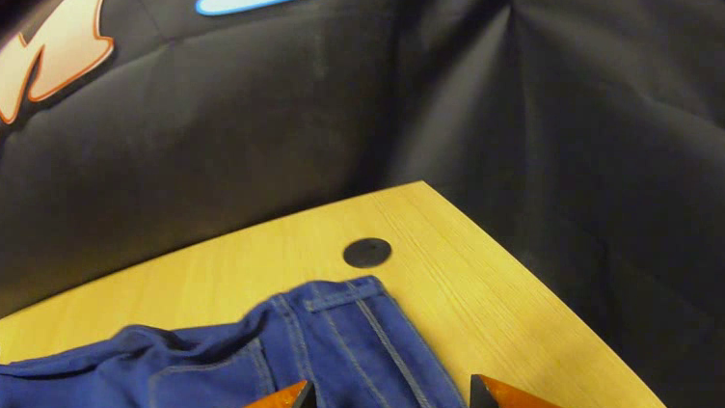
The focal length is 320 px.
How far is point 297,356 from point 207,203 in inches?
11.42

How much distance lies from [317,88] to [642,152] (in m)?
0.541

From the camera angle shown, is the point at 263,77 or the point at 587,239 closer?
the point at 263,77

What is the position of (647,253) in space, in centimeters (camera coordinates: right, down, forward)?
(53.1, 7.6, 38.9)

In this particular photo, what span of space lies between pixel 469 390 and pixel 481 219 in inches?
19.24

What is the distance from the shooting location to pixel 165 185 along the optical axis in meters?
0.365

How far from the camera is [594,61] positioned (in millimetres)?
388

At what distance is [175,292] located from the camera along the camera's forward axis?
1.050 ft

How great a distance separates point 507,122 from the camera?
0.534 meters

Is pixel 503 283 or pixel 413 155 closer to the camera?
pixel 503 283

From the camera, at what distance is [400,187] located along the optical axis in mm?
506

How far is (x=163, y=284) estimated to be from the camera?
13.31 inches

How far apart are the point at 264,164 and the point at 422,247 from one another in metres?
0.246

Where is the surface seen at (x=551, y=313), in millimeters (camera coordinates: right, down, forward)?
(173, 109, 227)

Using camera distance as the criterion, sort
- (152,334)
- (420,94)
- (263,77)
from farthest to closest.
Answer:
1. (420,94)
2. (263,77)
3. (152,334)

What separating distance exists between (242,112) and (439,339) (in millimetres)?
368

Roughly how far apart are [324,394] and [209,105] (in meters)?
0.377

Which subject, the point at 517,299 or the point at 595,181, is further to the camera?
the point at 595,181

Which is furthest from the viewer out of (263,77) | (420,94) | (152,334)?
(420,94)

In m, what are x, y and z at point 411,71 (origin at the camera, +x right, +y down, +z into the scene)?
(0.073, -0.251, 0.467)

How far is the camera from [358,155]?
459 millimetres

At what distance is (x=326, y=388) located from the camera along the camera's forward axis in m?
0.183

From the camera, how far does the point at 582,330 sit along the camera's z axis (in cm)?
20.2
